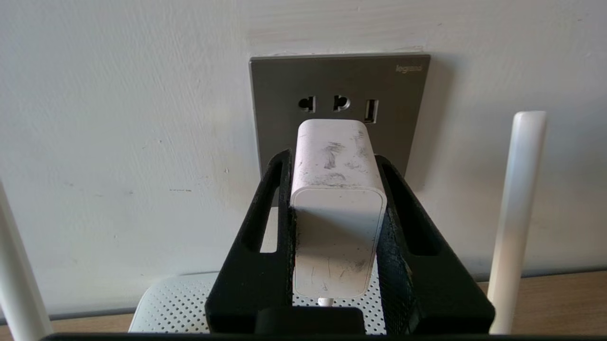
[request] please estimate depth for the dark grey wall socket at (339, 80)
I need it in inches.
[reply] ~6.0 inches
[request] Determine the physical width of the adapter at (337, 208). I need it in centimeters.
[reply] ~2.8 centimeters
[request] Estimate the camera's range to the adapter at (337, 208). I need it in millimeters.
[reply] ~94 millimeters
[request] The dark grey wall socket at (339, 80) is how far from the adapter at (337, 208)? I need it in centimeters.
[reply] ~8.1 centimeters
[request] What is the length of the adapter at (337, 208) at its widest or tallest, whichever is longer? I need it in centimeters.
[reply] ~6.9 centimeters
